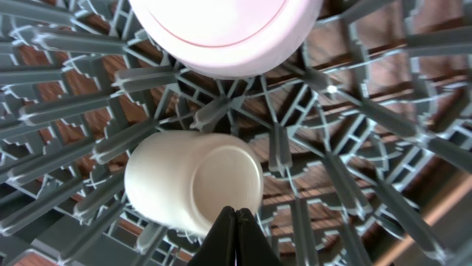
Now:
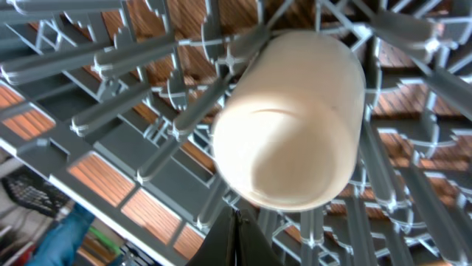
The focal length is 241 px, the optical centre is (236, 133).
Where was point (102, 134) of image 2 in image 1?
[42, 231]
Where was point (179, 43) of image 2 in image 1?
[96, 142]
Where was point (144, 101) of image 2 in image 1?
[79, 192]
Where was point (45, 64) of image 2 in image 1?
out of view
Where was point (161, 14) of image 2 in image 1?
[79, 125]
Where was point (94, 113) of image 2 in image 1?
[23, 212]
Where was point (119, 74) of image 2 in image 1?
[34, 177]
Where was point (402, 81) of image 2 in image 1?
[258, 135]
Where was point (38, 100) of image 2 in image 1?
out of view
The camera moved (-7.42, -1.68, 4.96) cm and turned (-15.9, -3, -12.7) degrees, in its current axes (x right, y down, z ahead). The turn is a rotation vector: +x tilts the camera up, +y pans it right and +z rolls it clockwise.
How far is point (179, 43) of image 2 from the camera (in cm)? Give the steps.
Match in image 1: (96, 142)
Lens distortion: small
Corrected for the turn = (96, 142) rotated by (15.9, 3, 12.7) degrees = (115, 44)
Shift in x = 115 − 179 = -64 px
Pixels from centre = 115 − 236 = -121 px
Depth = (focal length × move right − pixels from centre × move ahead) ÷ shift = (241 × (-7.42) − (-121) × 4.96) ÷ (-64) = (-1788.22 − (-600.16)) ÷ (-64) = -1188.06 ÷ (-64) = 18.6 cm
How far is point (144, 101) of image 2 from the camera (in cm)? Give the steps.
Match in image 1: (79, 192)
Lens distortion: small
Corrected for the turn = (79, 192) rotated by (15.9, 3, 12.7) degrees = (96, 91)
Shift in x = 96 − 144 = -48 px
Pixels from centre = 96 − 236 = -140 px
Depth = (focal length × move right − pixels from centre × move ahead) ÷ shift = (241 × (-7.42) − (-140) × 4.96) ÷ (-48) = (-1788.22 − (-694.4)) ÷ (-48) = -1093.82 ÷ (-48) = 22.8 cm
